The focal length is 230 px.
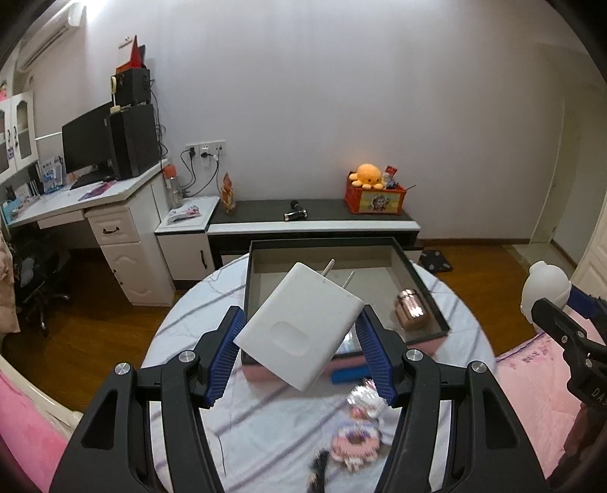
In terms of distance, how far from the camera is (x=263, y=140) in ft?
4.00

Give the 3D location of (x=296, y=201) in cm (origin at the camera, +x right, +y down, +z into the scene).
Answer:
(-0.3, -28.3, 136.1)

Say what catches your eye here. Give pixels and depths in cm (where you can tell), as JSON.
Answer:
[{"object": "flat white charger", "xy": [300, 330], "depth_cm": 9.2}, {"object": "dark tray", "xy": [379, 288], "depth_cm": 40.2}, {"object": "pink block toy", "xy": [355, 448]}, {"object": "black clip", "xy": [323, 467]}, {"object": "desk", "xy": [76, 201]}, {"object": "low cabinet", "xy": [315, 222], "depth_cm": 120.8}]

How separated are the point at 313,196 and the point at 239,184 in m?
0.47

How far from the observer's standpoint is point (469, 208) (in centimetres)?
159.8

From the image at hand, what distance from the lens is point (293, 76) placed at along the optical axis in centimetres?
101.4

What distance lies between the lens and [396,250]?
0.43 m

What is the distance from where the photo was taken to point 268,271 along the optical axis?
16.93 inches

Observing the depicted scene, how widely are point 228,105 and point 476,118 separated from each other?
171.6 centimetres

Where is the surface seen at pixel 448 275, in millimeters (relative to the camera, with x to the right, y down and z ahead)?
(1108, 195, 1457)

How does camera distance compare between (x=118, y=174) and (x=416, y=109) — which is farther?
(x=416, y=109)

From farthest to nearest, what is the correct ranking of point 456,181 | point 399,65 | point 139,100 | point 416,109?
point 456,181 > point 416,109 > point 399,65 > point 139,100

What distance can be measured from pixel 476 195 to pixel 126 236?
2.45 m

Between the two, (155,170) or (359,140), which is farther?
(359,140)

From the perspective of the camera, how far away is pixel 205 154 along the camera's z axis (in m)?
1.21

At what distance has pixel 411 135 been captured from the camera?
49.17 inches

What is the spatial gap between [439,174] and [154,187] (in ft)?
6.03

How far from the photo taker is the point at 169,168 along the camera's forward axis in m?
1.13
